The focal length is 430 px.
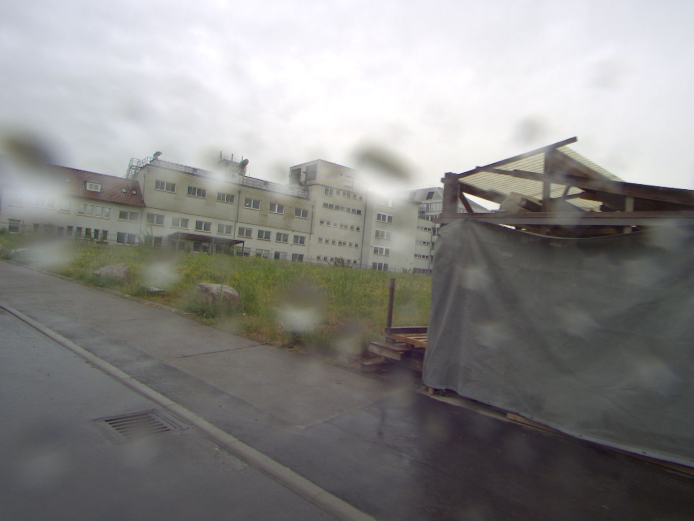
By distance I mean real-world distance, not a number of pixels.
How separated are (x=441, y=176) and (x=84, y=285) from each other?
1137 centimetres

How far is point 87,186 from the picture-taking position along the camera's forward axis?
197ft

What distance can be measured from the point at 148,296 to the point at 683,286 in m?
10.5

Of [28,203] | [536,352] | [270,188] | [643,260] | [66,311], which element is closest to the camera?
[643,260]

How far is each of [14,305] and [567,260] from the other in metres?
9.87

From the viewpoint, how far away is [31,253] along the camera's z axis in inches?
734

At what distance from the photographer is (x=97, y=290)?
11400 millimetres

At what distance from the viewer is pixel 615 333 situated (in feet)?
12.0

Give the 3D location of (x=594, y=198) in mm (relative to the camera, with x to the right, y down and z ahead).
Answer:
(2701, -653, 4584)

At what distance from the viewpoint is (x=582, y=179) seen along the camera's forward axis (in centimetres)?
452

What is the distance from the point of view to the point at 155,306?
9.59 metres

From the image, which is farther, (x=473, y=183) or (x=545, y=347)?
(x=473, y=183)

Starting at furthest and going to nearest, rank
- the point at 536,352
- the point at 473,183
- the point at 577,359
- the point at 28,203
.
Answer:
1. the point at 28,203
2. the point at 473,183
3. the point at 536,352
4. the point at 577,359

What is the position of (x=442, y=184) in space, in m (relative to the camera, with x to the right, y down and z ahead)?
(1.12, -0.85, 4.97)

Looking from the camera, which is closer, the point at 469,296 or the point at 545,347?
the point at 545,347

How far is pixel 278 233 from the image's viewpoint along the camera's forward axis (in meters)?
76.3

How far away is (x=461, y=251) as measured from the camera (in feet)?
15.7

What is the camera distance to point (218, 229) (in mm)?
80763

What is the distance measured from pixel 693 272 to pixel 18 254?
22.3 m

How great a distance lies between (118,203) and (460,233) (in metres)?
65.6

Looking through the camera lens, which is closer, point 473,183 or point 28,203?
point 473,183

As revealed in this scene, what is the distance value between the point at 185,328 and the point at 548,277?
237 inches

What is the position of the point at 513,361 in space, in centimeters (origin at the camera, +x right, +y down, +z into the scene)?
(168, 98, 423)
